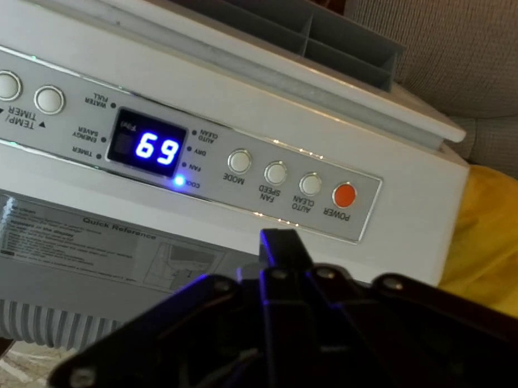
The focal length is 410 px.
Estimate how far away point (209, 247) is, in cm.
29.5
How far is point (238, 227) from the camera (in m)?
0.27
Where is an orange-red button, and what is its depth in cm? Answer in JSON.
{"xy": [345, 191], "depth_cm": 27.6}
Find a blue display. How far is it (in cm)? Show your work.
Pixel: (146, 141)
Edges: (113, 133), (179, 153)
Size in the image = sqrt((179 - 113)^2 + (153 - 133)^2) = 69 px
Physical size: about 4.0 cm
Distance = focal length * physical size / size in the image = 410 * 4.0 / 69 = 23.8 cm
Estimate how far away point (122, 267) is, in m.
0.30
